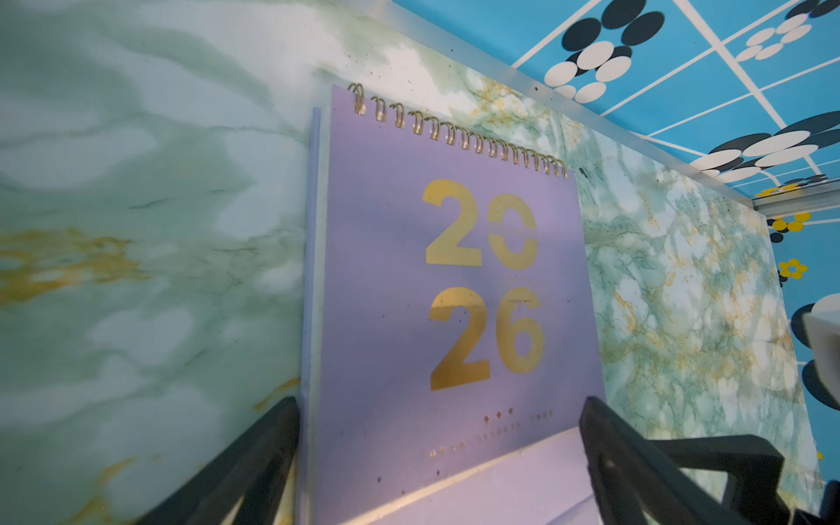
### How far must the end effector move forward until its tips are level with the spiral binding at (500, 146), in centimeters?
about 10.3 centimeters

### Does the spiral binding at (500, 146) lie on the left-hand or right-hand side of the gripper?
right

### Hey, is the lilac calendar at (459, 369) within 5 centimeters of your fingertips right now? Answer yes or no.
yes

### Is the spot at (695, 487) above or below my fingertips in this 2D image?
below

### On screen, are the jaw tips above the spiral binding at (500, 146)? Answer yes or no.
no

